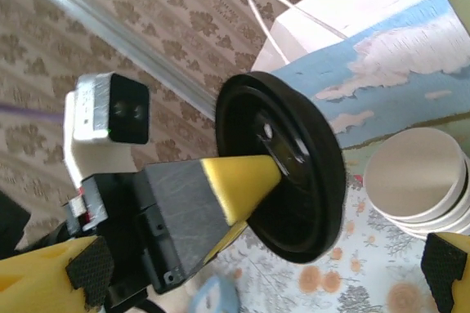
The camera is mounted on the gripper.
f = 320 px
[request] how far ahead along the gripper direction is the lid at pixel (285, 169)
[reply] 7.1 centimetres
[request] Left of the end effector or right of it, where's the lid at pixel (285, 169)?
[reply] Right
